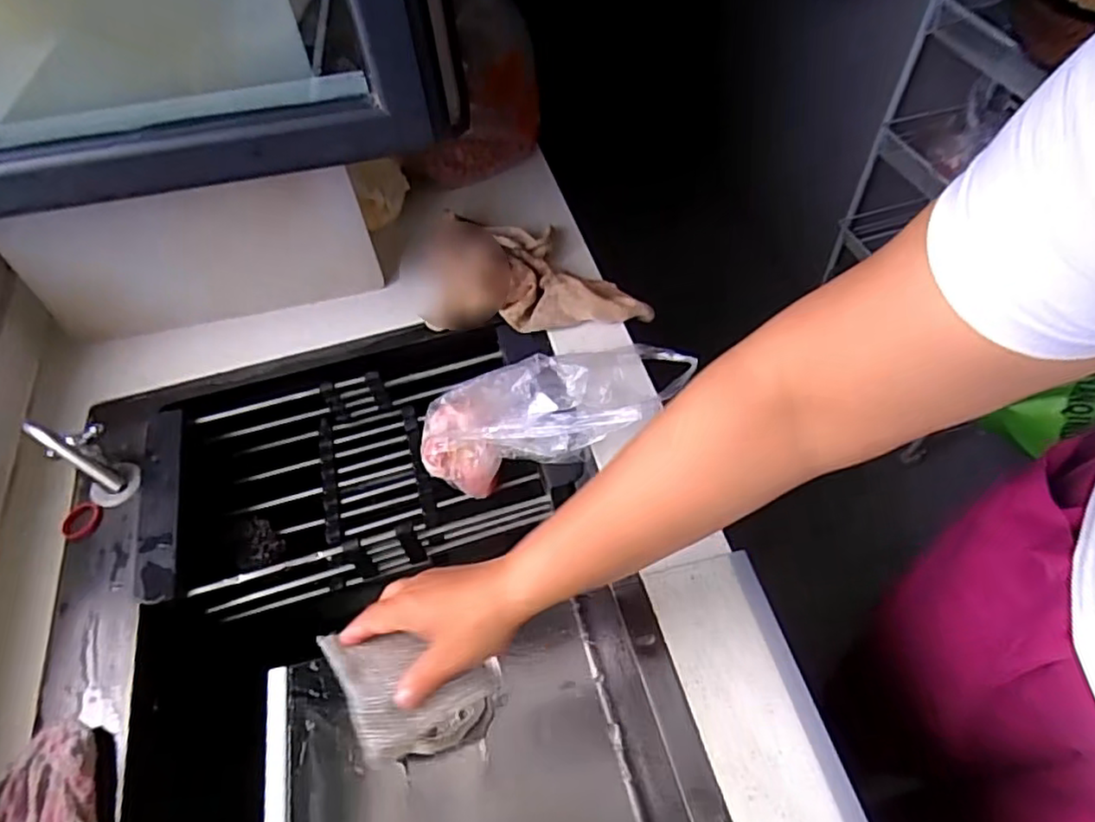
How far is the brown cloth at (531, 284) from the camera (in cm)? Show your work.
Edge pixels: (422, 306), (653, 309)
Actual size ≈ 22.9 cm
Size in the image = √((653 − 422)² + (309 − 306)²) = 231 px
Focal length ≈ 660 px
Depth = focal length × actual size / size in the image = 660 × 22.9 / 231 = 65.4 cm
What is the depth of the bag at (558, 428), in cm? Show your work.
Edge pixels: (432, 477), (696, 358)
Actual size ≈ 25.7 cm
Size in the image = √((696 − 432)² + (477 − 358)²) = 290 px
Depth = focal length × actual size / size in the image = 660 × 25.7 / 290 = 58.5 cm
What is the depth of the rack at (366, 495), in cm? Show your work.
Edge pixels: (134, 589), (541, 467)
Actual size ≈ 40.3 cm
Size in the image = √((541 − 134)² + (589 − 467)²) = 425 px
Depth = focal length × actual size / size in the image = 660 × 40.3 / 425 = 62.6 cm
